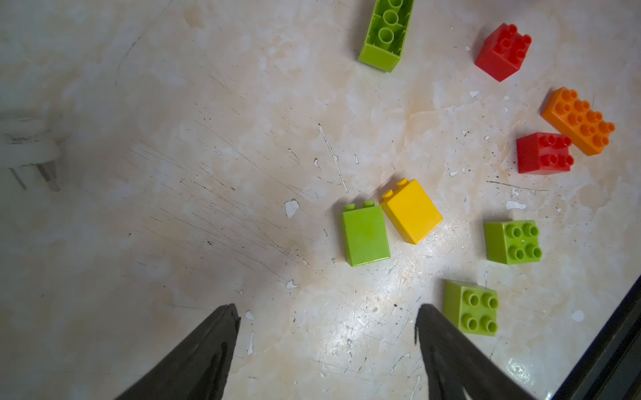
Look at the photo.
**Question:** Suppose the small green brick at column 510, row 238 stays put and the yellow brick at column 412, row 213 is blown away from it. Would the yellow brick at column 412, row 213 drift to the right in the photo?
a) no b) yes
**Answer:** a

**Question:** If the left and right halves of the photo were swapped, would the small lime-green studded brick at column 470, row 304 end up in the left half?
a) yes b) no
**Answer:** a

**Question:** If this photo were flipped horizontally, left to right, would the yellow brick at column 412, row 213 be on the left or right side of the small green brick at column 510, row 238?
a) right b) left
**Answer:** a

**Question:** Where should a robot be, left or right of the small lime-green studded brick at column 470, row 304, to push it away from the side edge of the picture it's nearest?
a) right b) left
**Answer:** a

